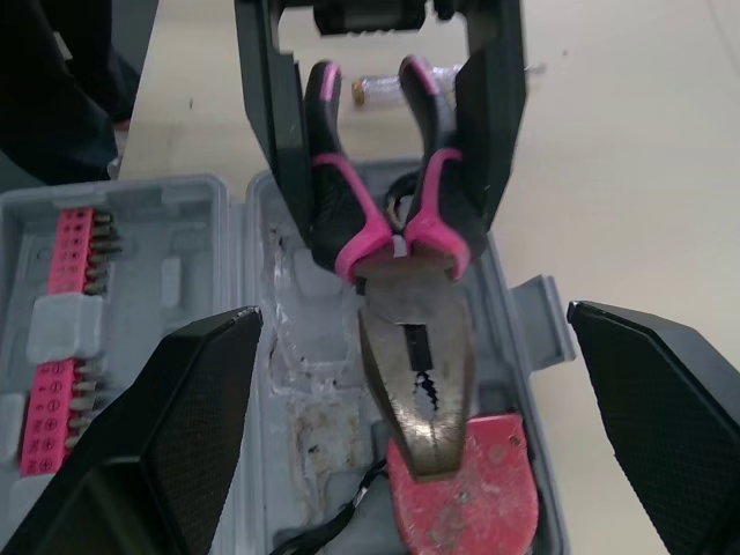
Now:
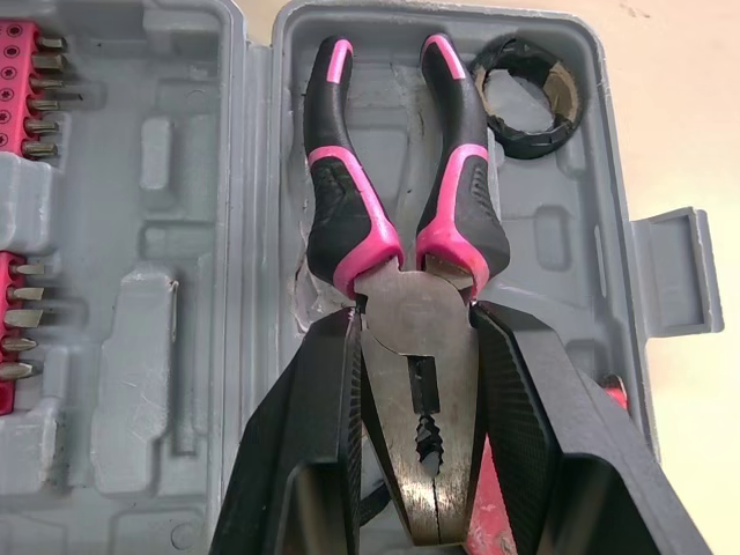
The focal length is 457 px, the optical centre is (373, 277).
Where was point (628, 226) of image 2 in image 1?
[507, 292]
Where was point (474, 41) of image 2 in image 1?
[385, 180]
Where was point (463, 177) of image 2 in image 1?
moved
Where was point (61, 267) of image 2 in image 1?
[107, 367]
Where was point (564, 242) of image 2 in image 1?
[465, 310]
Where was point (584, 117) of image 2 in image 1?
hidden
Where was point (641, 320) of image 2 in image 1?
[524, 361]
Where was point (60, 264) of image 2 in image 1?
[107, 365]
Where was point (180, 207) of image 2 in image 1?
[189, 316]
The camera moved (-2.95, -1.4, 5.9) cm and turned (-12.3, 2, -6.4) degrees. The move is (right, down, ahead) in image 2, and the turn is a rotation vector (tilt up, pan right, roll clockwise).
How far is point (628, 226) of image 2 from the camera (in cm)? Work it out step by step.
Match in image 1: (507, 292)
Lens distortion: small
Without the rotation = (507, 292) rotated by (12.3, -2, 6.4) degrees = (494, 208)
Disparity in x = 494 - 628 = -134 px
Pixels from centre = 494 - 373 = 121 px
Depth = (focal length × move right - pixels from centre × move ahead) / disparity = (457 × (-2.95) - 121 × 5.9) / (-134) = (-1348.15 - 713.9) / (-134) = -2062.05 / (-134) = 15.4 cm
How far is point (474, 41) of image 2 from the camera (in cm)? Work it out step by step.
Match in image 1: (385, 180)
Lens distortion: small
Without the rotation = (385, 180) rotated by (12.3, -2, 6.4) degrees = (387, 72)
Disparity in x = 387 - 474 = -87 px
Pixels from centre = 387 - 373 = 14 px
Depth = (focal length × move right - pixels from centre × move ahead) / disparity = (457 × (-2.95) - 14 × 5.9) / (-87) = (-1348.15 - 82.6) / (-87) = -1430.75 / (-87) = 16.4 cm
